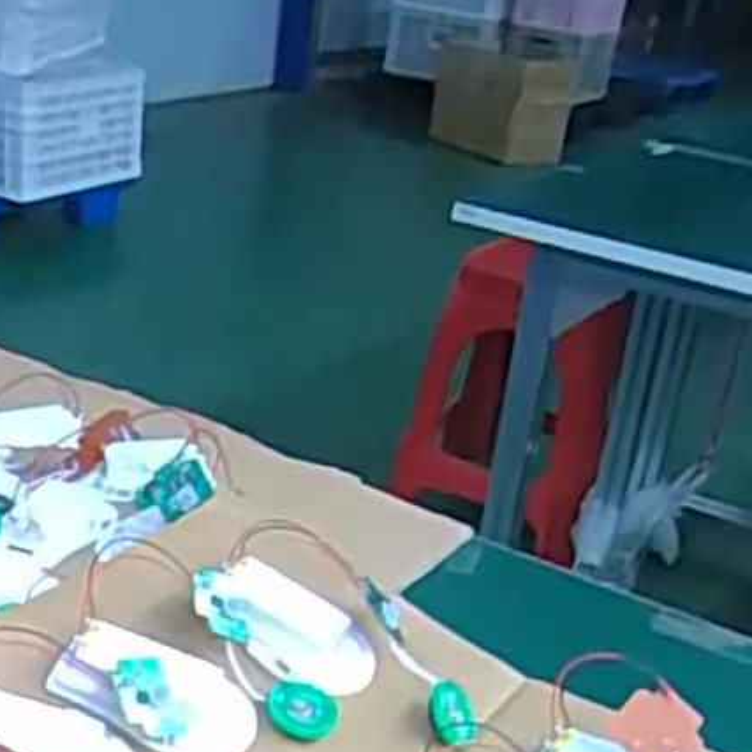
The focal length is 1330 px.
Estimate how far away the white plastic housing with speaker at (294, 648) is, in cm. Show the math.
Edges: (197, 570), (330, 731)
Physical size ~ 8.8 cm
Apparent size = sqrt((330 - 197)**2 + (731 - 570)**2) = 209 px
Depth = focal length * physical size / apparent size = 1330 * 8.8 / 209 = 56.0 cm
